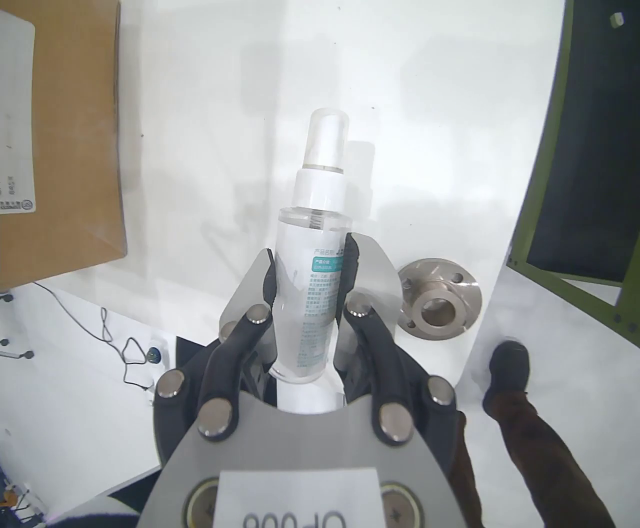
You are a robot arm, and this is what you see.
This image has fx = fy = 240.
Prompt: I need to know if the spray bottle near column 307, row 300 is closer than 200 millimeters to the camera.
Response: yes

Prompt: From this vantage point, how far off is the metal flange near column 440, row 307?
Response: ~153 millimeters

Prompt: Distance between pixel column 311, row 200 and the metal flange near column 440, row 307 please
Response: ~111 millimeters

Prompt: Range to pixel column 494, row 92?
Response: ~123 millimeters

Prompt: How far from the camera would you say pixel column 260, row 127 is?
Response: ~169 millimeters

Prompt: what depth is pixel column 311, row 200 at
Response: ~108 millimeters

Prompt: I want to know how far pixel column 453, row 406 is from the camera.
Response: ~64 millimeters

